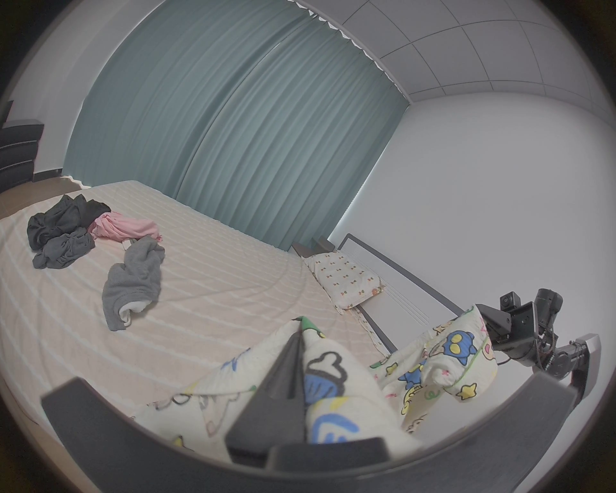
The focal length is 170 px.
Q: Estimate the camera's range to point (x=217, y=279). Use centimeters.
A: around 63.7 cm
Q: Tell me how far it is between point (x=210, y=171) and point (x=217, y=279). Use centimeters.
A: around 116.5 cm
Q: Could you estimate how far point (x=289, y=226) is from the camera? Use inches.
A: around 70.5 in
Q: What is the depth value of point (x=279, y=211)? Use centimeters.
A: around 167.5 cm
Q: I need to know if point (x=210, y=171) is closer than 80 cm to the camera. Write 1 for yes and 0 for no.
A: 0
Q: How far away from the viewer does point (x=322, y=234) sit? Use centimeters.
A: around 197.4 cm
